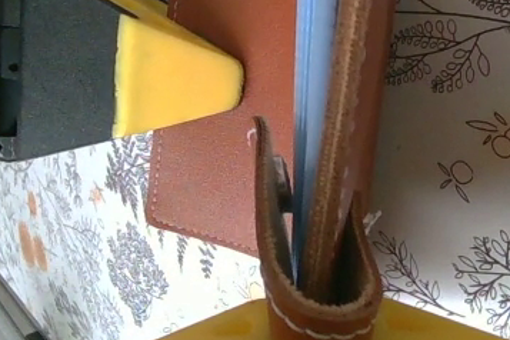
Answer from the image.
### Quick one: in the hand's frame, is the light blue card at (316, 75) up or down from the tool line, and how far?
Move 42 millimeters up.

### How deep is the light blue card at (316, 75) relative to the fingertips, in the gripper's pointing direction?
6 millimeters in the pointing direction.

